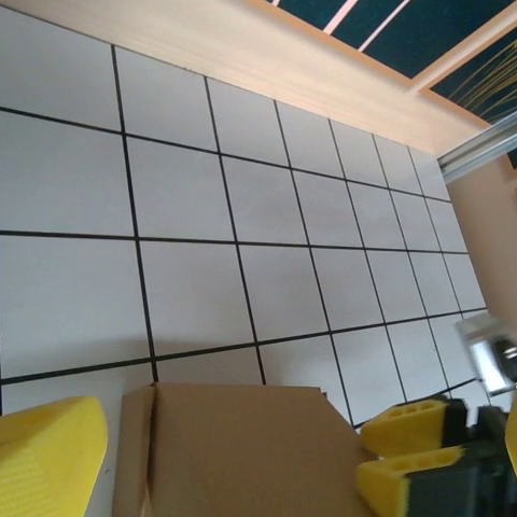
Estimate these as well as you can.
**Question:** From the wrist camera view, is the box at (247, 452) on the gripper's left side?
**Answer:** yes

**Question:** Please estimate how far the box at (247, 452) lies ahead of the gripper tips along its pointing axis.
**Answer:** 105 mm

